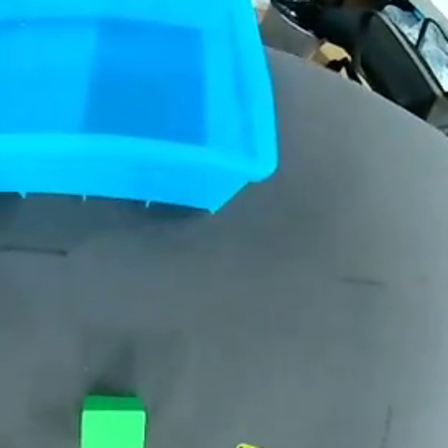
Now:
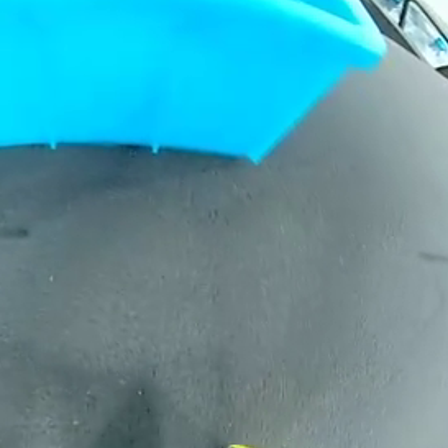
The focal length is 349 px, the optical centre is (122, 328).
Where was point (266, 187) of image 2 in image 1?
[225, 229]
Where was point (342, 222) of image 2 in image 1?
[281, 253]
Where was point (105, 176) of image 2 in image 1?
[119, 218]
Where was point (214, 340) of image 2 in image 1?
[178, 327]
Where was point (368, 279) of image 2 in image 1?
[298, 295]
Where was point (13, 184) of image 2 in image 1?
[60, 219]
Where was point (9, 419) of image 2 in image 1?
[48, 366]
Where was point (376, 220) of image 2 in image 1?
[313, 252]
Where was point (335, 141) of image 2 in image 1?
[288, 191]
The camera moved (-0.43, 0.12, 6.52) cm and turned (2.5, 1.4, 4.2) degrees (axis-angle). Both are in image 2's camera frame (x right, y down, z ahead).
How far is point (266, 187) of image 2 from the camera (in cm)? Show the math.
In image 1: (225, 229)
Lens distortion: too large to triangulate
Depth ≈ 10.4 cm
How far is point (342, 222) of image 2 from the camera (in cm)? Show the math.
In image 1: (281, 253)
Lens distortion: too large to triangulate
Depth ≈ 10.5 cm
